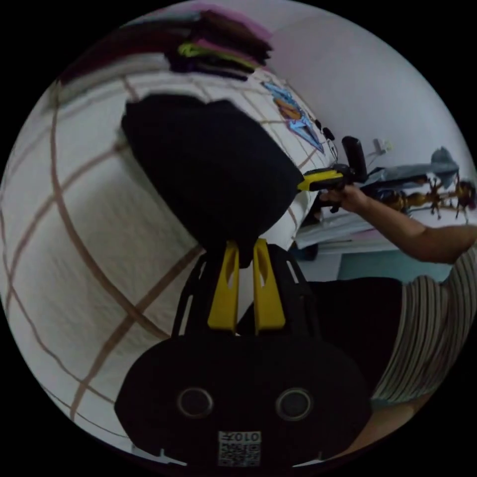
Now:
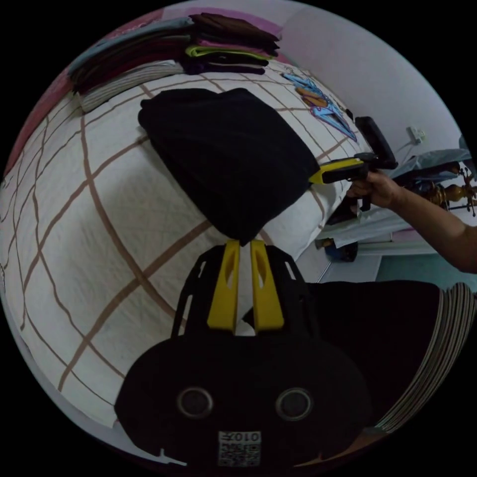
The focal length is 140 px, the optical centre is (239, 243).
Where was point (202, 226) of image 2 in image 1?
[195, 251]
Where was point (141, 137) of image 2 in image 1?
[119, 143]
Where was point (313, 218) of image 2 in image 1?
[288, 232]
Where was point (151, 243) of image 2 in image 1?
[141, 274]
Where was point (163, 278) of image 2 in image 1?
[159, 310]
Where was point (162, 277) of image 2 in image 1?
[158, 309]
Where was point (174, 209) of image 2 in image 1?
[163, 234]
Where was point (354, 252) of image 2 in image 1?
[314, 252]
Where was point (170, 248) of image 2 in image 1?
[163, 278]
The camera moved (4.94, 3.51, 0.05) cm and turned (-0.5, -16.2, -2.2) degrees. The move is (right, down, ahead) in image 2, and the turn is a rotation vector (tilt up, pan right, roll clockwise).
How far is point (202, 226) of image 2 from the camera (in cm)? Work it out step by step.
Match in image 1: (195, 251)
Lens distortion: small
Without the rotation = (195, 251) rotated by (0.5, 16.2, 2.2) degrees = (236, 249)
Shift in x = 236 - 202 = 34 px
Pixels from centre = 236 - 239 = -3 px
Depth = (focal length * move right - pixels from centre * move ahead) / shift = (140 * 4.94 - (-3) * 0.05) / 34 = (691.6 - (-0.15)) / 34 = 691.75 / 34 = 20.3 cm
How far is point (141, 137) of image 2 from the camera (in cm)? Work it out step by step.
Match in image 1: (119, 143)
Lens distortion: too large to triangulate
Depth ~ 18.2 cm
